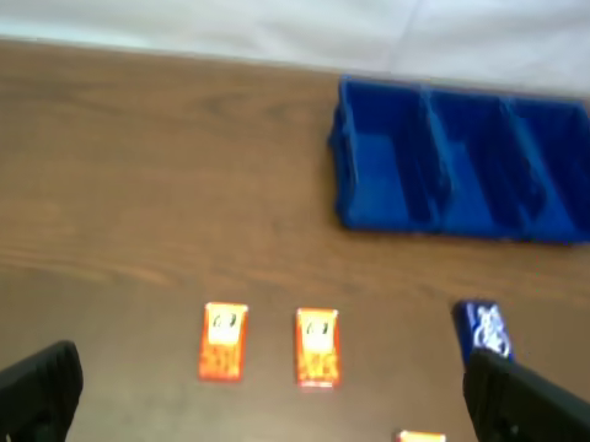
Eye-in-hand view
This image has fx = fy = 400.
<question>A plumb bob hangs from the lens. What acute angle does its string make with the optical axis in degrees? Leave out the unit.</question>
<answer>34</answer>
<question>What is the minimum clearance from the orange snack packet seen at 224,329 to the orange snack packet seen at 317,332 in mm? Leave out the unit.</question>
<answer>45</answer>
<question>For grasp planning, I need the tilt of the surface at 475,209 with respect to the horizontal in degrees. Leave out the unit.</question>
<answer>0</answer>
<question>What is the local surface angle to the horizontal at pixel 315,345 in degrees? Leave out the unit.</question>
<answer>15</answer>
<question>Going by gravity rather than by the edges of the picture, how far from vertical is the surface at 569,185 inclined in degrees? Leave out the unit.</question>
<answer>0</answer>
